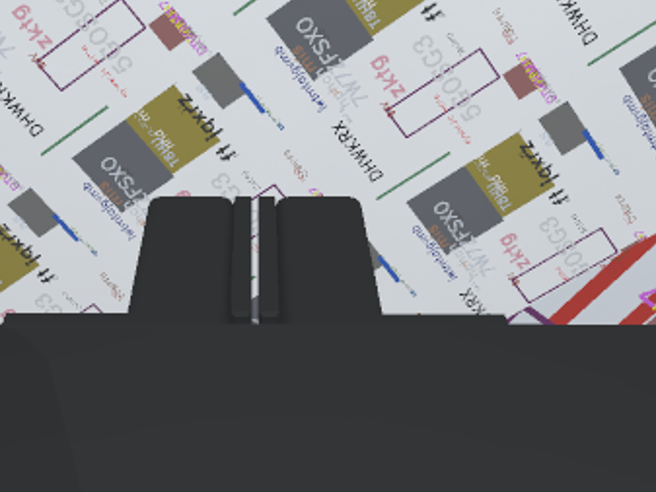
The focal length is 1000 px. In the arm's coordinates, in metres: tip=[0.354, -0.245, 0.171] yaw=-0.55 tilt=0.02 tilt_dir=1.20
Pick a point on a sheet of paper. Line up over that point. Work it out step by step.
Sheet of paper: pixel (287, 43)
Spot straight below the gripper: (256, 2)
Error right in the picture ~ 0.008 m
Error up in the picture ~ -0.011 m
Picture right, in the arm's axes = (cos(yaw), sin(yaw)) = (cos(-0.55), sin(-0.55)) = (0.853, -0.523)
Picture up, in the arm's axes = (-sin(yaw), cos(yaw)) = (0.523, 0.853)
Move = error right * picture right + error up * picture up = 0.008 * (0.853, -0.523) + (-0.011) * (0.523, 0.853) = (0.001, -0.014) m
New position = tip + move = (0.354, -0.245) + (0.001, -0.014) = (0.355, -0.259) m
Length of the move = sqrt(0.001**2 + (-0.014)**2) = 0.014 m
Lined up to begin with (within 0.02 m)? 0.014 < 0.02, so yes
